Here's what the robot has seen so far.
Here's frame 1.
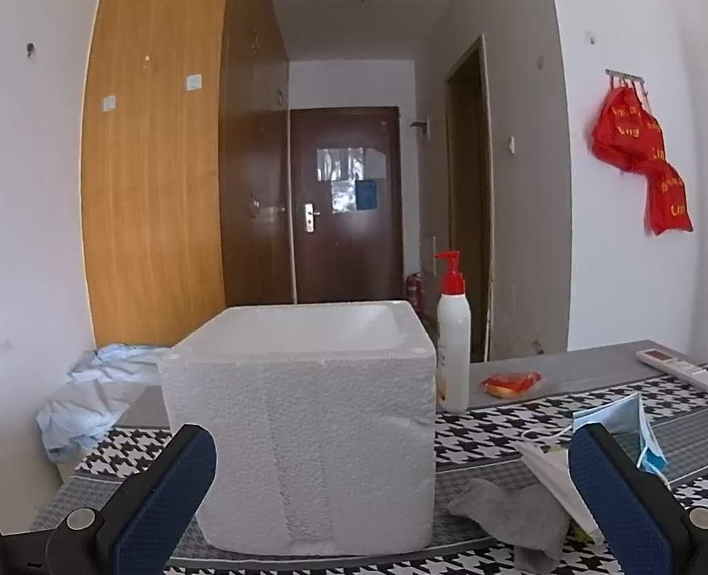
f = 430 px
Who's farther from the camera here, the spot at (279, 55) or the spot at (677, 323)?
the spot at (279, 55)
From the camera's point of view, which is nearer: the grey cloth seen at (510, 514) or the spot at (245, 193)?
the grey cloth seen at (510, 514)
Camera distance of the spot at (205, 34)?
1.33 m
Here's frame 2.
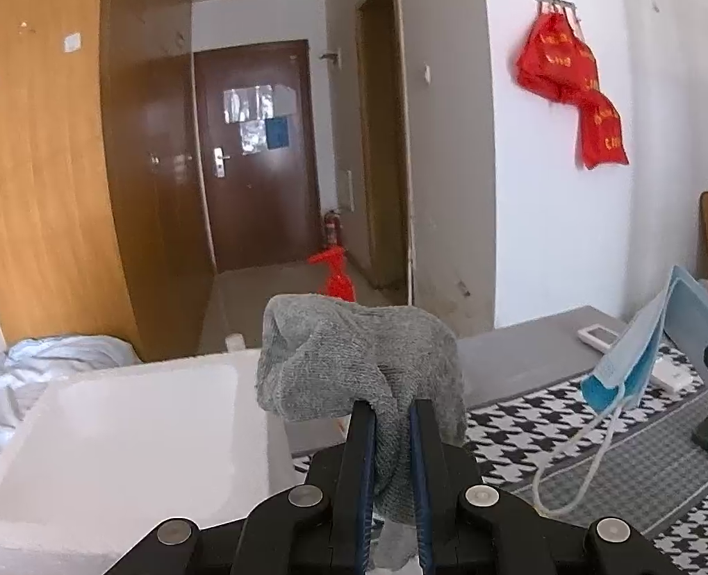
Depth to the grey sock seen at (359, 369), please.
0.11 m
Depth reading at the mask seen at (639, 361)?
0.17 m
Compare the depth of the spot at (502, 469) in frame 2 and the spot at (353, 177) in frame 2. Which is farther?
the spot at (353, 177) in frame 2
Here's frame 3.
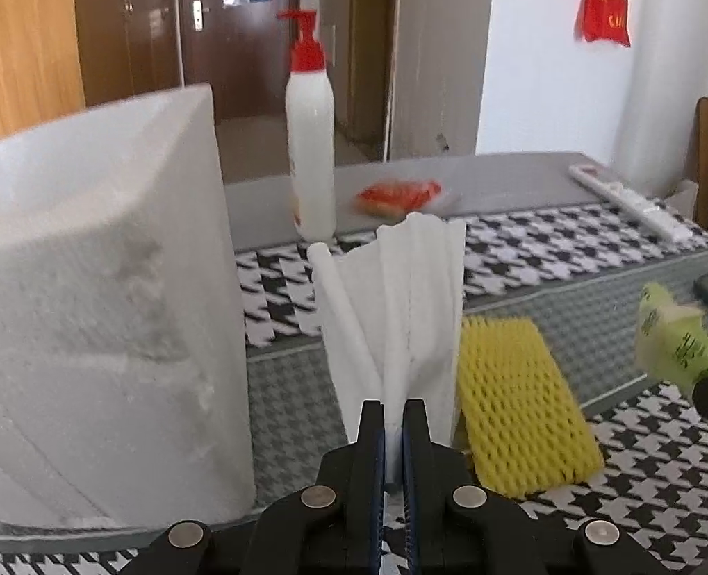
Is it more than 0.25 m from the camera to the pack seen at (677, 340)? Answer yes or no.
no
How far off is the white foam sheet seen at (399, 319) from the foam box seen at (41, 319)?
0.11 m
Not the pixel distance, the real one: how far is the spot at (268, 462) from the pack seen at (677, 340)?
0.21 m
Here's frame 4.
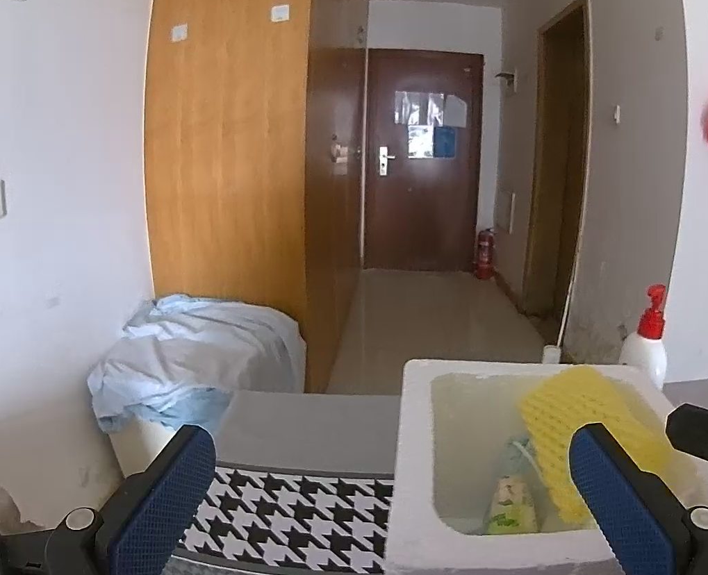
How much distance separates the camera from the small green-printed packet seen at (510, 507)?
0.25 m
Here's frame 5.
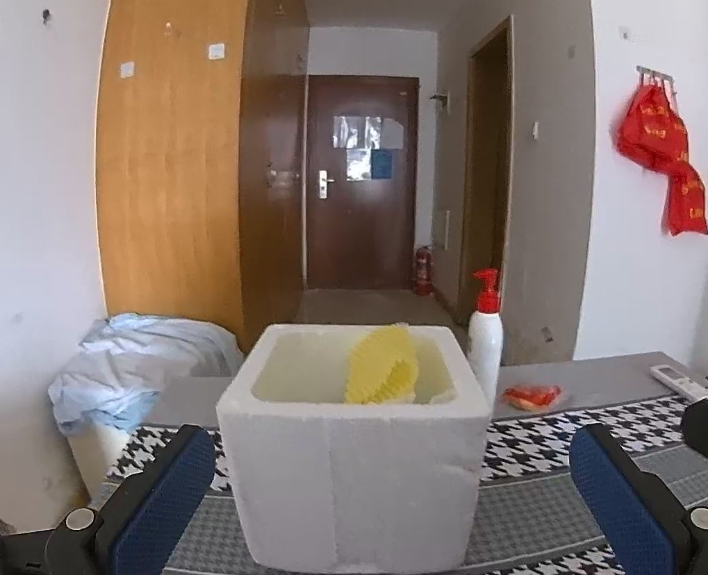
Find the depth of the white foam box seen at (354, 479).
0.26 m
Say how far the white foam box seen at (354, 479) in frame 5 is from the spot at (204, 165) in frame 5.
1.37 m
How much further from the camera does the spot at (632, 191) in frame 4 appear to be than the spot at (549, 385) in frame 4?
1.18 m
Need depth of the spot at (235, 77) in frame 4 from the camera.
1.24 m
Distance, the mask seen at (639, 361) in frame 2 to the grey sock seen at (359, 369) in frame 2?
0.14 m
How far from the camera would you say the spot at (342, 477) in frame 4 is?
0.40 m
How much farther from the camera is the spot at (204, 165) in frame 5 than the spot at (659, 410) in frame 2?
1.02 m
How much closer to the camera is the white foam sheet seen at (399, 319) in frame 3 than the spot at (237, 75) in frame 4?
1.10 m
